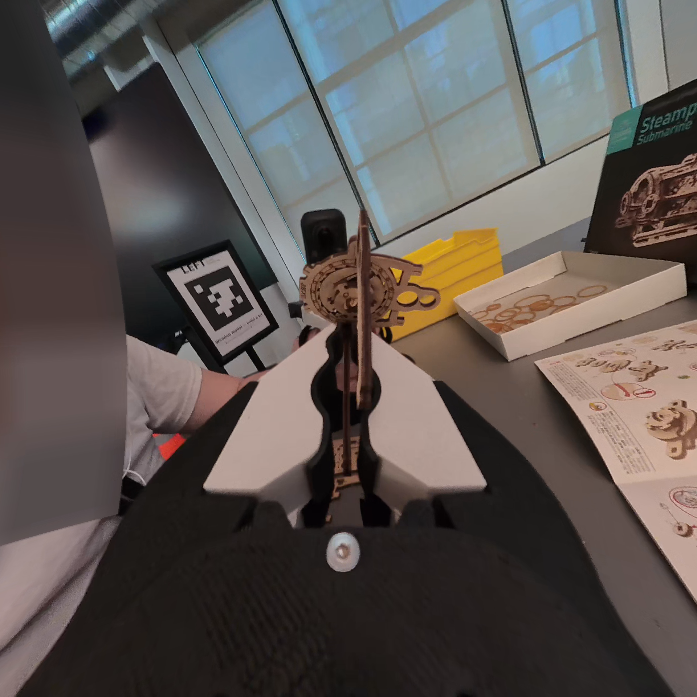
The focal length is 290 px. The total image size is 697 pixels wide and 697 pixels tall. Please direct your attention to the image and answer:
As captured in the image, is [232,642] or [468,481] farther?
[468,481]

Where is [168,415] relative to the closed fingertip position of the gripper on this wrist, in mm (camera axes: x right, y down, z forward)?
(-247, 105, 251)

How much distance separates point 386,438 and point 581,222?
789 mm

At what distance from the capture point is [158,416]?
1.311 feet

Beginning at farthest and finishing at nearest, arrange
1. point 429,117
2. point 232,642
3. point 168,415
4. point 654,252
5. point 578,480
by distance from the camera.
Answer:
1. point 429,117
2. point 168,415
3. point 654,252
4. point 578,480
5. point 232,642

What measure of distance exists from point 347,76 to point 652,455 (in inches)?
126.86

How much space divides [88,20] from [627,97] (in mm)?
3848

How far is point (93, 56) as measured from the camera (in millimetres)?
1922

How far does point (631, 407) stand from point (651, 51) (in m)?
3.677

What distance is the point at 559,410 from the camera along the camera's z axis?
0.756 ft

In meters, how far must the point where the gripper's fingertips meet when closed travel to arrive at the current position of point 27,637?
0.325

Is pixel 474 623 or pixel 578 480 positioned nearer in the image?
pixel 474 623

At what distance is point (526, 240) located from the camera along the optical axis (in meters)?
2.656

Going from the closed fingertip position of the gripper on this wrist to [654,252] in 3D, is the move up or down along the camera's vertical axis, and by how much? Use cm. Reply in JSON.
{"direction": "up", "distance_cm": 8.7}

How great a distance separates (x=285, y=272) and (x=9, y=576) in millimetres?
2830

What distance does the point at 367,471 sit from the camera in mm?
74

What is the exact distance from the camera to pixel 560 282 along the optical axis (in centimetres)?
41.9

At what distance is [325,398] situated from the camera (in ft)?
0.354

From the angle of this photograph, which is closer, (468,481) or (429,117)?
(468,481)

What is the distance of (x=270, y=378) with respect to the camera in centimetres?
9.6

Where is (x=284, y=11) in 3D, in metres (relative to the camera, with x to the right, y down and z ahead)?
(-0.496, -2.630, 2.279)

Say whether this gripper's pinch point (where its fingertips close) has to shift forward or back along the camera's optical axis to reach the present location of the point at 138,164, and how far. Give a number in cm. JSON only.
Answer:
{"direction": "forward", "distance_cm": 114.4}

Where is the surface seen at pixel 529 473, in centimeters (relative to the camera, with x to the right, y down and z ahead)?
(4.2, 2.9, 6.7)

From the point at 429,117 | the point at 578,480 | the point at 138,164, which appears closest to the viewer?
the point at 578,480

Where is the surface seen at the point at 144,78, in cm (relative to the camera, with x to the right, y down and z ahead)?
(-82.8, -109.7, 118.9)

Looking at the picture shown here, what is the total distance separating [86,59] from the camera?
6.294ft

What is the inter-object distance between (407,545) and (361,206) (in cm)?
300.9
